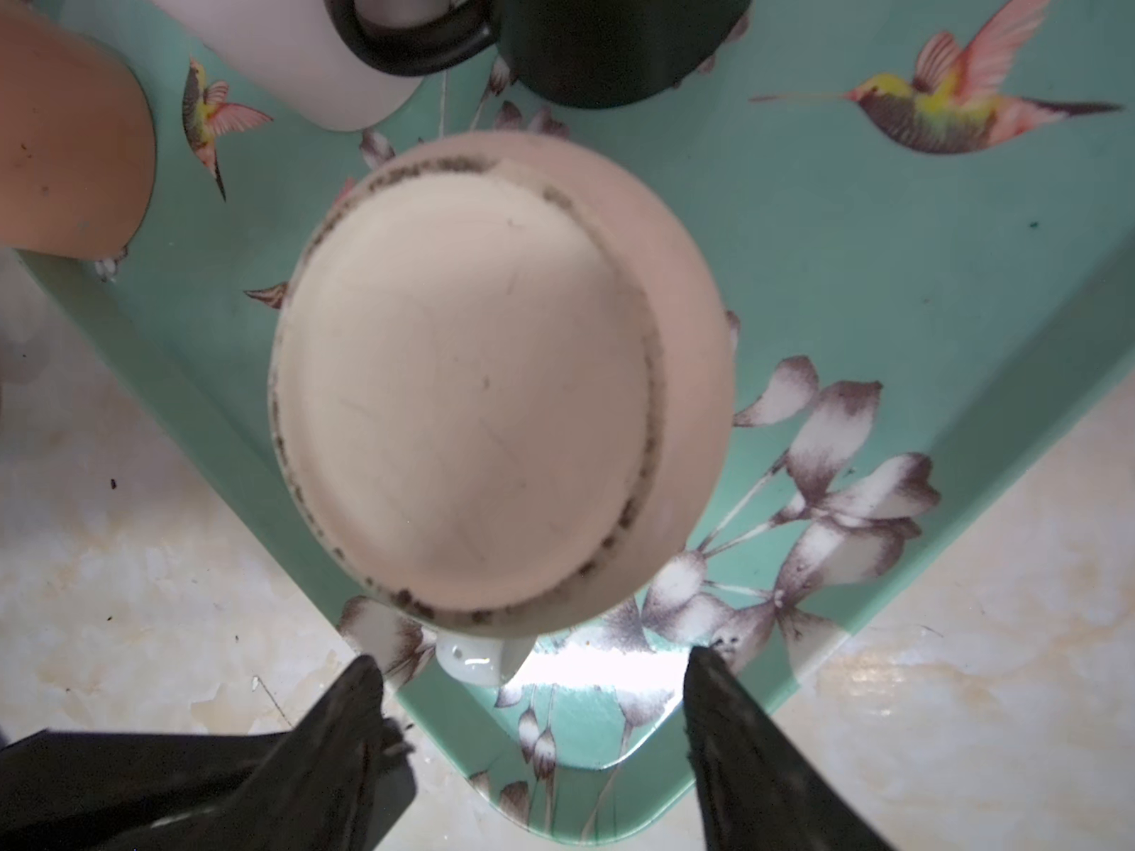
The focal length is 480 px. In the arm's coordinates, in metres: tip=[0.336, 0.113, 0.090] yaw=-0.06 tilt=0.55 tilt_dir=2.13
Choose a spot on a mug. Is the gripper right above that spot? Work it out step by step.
Mug: at (594, 54)
Going straight down, the gripper lands at: (598, 552)
Error right in the picture ≈ 0.005 m
Error up in the picture ≈ 0.140 m
Picture right, in the arm's axes = (cos(yaw), sin(yaw)) = (cos(-0.06), sin(-0.06)) = (0.998, -0.060)
Picture up, in the arm's axes = (-sin(yaw), cos(yaw)) = (0.060, 0.998)
Move = error right * picture right + error up * picture up = 0.005 * (0.998, -0.060) + 0.140 * (0.060, 0.998) = (0.013, 0.139) m
New position = tip + move = (0.336, 0.113) + (0.013, 0.139) = (0.349, 0.252) m
Length of the move = sqrt(0.013^2 + 0.139^2) = 0.140 m
Lined up (within 0.02 m)? 0.140 >= 0.02, so no
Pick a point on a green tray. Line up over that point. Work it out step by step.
Green tray: at (972, 285)
Going straight down, the gripper lands at: (598, 552)
Error right in the picture ≈ 0.102 m
Error up in the picture ≈ 0.079 m
Picture right, in the arm's axes = (cos(yaw), sin(yaw)) = (cos(-0.06), sin(-0.06)) = (0.998, -0.060)
Picture up, in the arm's axes = (-sin(yaw), cos(yaw)) = (0.060, 0.998)
Move = error right * picture right + error up * picture up = 0.102 * (0.998, -0.060) + 0.079 * (0.060, 0.998) = (0.107, 0.073) m
New position = tip + move = (0.336, 0.113) + (0.107, 0.073) = (0.443, 0.186) m
Length of the move = sqrt(0.107^2 + 0.073^2) = 0.130 m
Lined up before moving (within 0.02 m)? 0.130 >= 0.02, so no
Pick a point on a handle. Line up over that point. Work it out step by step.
Handle: at (414, 51)
Going straight down, the gripper lands at: (598, 552)
Error right in the picture ≈ -0.050 m
Error up in the picture ≈ 0.150 m
Picture right, in the arm's axes = (cos(yaw), sin(yaw)) = (cos(-0.06), sin(-0.06)) = (0.998, -0.060)
Picture up, in the arm's axes = (-sin(yaw), cos(yaw)) = (0.060, 0.998)
Move = error right * picture right + error up * picture up = -0.050 * (0.998, -0.060) + 0.150 * (0.060, 0.998) = (-0.041, 0.153) m
New position = tip + move = (0.336, 0.113) + (-0.041, 0.153) = (0.295, 0.266) m
Length of the move = sqrt((-0.041)^2 + 0.153^2) = 0.158 m
Lined up before moving (within 0.02 m)? 0.158 >= 0.02, so no
